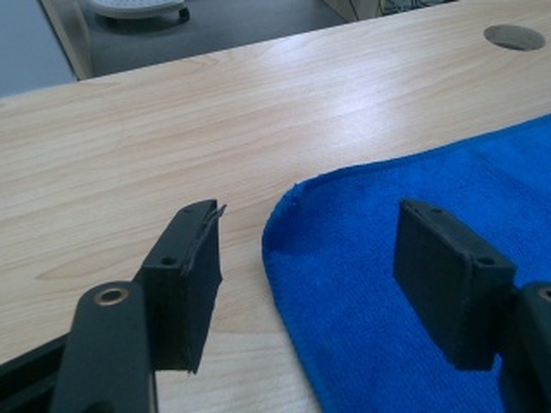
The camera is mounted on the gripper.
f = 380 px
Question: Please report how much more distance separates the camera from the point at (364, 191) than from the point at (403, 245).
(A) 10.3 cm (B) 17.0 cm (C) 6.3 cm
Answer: A

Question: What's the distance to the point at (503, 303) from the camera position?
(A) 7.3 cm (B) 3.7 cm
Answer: A

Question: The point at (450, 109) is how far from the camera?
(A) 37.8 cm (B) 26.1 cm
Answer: B

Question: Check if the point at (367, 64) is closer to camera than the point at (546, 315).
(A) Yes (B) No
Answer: B

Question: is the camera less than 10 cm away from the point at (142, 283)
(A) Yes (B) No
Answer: A

